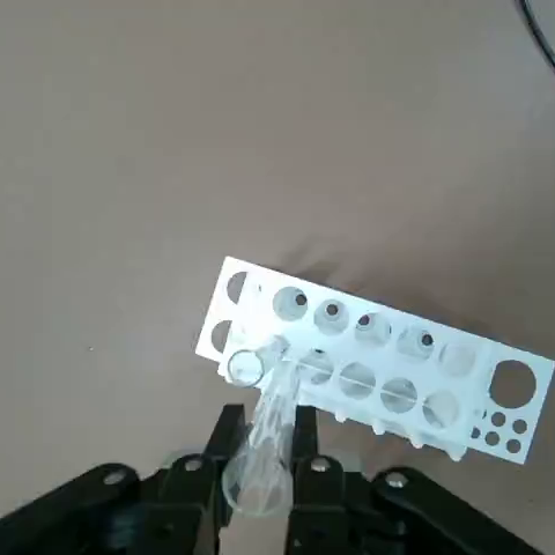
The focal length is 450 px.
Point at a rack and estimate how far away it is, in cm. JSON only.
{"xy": [375, 364], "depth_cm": 28.8}
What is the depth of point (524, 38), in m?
0.38
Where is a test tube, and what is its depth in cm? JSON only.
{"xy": [260, 435], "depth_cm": 13.3}
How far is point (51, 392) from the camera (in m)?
0.41
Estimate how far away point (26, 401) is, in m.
0.41
